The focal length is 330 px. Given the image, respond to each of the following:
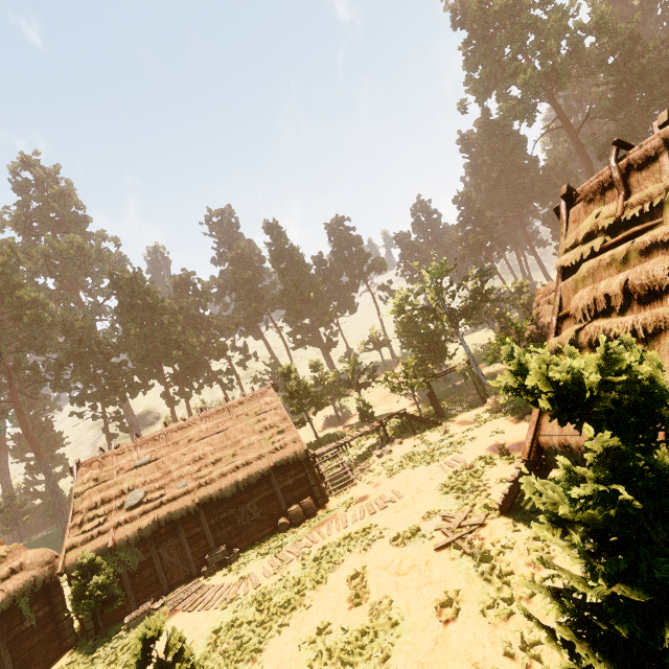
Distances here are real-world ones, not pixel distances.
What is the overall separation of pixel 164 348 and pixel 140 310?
574 centimetres

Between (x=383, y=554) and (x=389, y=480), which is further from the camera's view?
(x=389, y=480)

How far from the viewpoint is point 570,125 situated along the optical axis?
158 feet

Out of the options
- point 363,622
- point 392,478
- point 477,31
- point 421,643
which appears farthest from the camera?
point 477,31

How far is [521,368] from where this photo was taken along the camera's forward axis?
330 cm

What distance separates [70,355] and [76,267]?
64.5 ft

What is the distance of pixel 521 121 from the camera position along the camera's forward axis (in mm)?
46500

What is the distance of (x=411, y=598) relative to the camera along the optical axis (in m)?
9.33

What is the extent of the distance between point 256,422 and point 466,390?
22458 millimetres

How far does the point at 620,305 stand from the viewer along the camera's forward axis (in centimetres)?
586

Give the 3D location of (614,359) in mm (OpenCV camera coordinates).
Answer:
(2154, 189, 2576)

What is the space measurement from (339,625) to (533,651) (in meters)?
5.32

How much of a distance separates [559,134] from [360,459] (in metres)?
83.5

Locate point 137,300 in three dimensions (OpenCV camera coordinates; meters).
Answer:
(-24.83, -4.28, 42.16)

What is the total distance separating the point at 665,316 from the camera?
195 inches

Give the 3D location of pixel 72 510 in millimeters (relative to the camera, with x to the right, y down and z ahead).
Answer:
(-13834, 9305, 17672)

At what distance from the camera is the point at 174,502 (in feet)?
57.4

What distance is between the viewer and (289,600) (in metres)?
11.6

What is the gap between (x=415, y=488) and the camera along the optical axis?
15.6 m

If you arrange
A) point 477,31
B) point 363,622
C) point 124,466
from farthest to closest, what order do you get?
1. point 477,31
2. point 124,466
3. point 363,622

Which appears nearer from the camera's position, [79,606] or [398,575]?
[398,575]

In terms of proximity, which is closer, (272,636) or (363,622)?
(363,622)

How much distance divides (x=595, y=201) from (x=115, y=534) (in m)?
22.7
